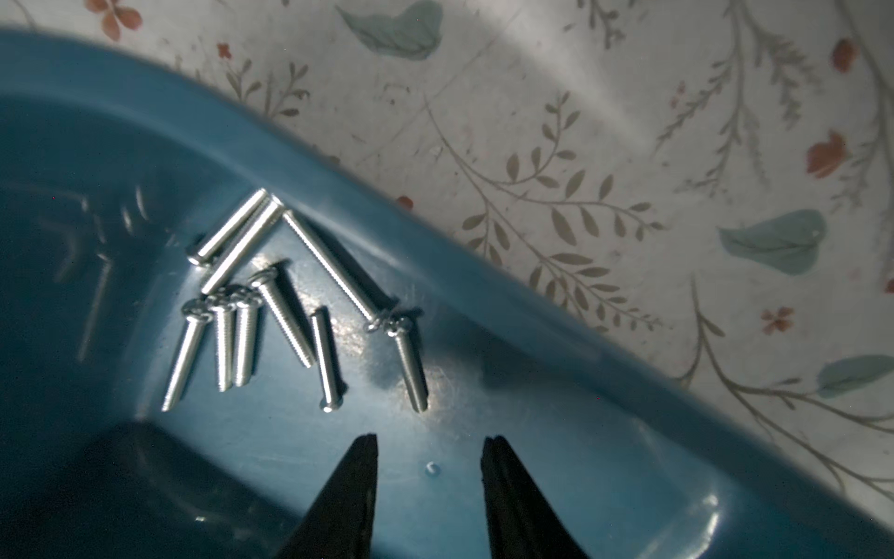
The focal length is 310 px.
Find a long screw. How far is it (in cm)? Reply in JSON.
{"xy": [374, 315], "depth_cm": 10.4}
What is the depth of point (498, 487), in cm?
7.6
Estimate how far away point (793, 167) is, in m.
0.10
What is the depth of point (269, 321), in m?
0.11
